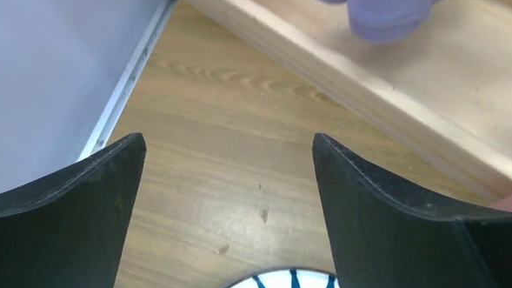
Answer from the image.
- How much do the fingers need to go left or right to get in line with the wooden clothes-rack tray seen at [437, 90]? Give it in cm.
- Right: 20.7 centimetres.
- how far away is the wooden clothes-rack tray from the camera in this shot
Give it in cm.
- ~34.7 centimetres.
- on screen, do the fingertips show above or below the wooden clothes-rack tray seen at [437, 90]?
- Below.
